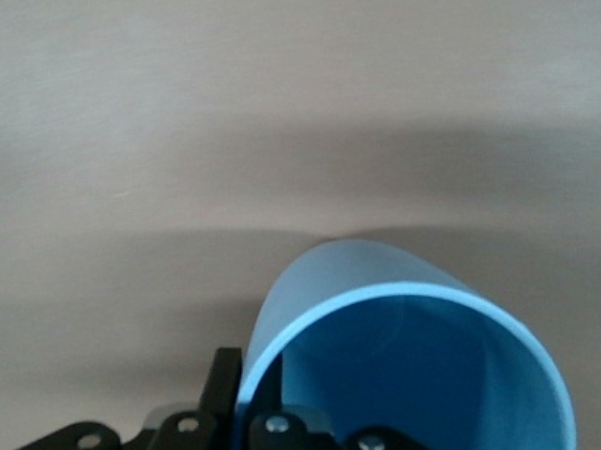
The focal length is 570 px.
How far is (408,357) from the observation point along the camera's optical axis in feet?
0.707

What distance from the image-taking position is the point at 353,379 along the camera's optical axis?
0.730 feet

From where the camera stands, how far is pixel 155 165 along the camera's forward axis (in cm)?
22.4

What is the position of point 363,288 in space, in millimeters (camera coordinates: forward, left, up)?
(123, -13, -13)

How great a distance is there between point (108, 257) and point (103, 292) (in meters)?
0.015

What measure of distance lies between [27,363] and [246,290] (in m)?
0.097

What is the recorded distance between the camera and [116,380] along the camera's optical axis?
0.784ft

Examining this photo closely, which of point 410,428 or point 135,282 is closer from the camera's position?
point 410,428

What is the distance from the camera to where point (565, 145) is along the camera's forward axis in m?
0.233

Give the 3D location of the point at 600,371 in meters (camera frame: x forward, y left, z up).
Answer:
(0.252, -0.129, -0.063)

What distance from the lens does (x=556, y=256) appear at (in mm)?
241

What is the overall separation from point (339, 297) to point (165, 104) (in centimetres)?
13.2

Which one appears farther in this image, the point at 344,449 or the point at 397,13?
the point at 397,13

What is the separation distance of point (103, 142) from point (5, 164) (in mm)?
40

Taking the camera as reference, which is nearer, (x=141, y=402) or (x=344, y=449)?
(x=344, y=449)

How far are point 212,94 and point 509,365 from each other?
0.143 meters

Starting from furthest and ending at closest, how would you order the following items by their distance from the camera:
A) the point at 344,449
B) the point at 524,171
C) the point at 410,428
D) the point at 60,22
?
the point at 524,171, the point at 60,22, the point at 410,428, the point at 344,449

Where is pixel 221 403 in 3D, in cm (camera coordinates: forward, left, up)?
(13.2, 1.8, -4.1)

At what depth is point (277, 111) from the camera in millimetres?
223

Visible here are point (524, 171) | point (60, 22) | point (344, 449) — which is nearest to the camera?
point (344, 449)

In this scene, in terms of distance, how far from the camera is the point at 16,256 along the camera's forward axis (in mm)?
227

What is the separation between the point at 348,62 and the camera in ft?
0.726

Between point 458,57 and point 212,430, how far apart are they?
171mm
